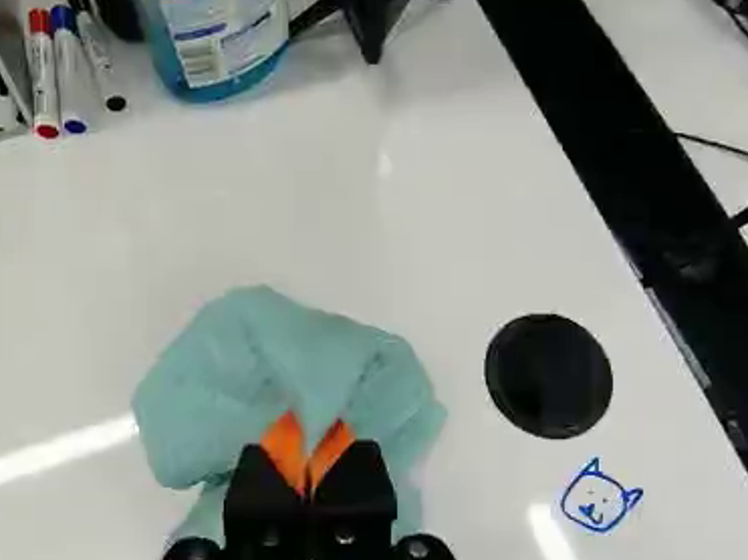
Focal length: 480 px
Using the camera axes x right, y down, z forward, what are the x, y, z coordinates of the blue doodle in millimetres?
[193, 102, 321]

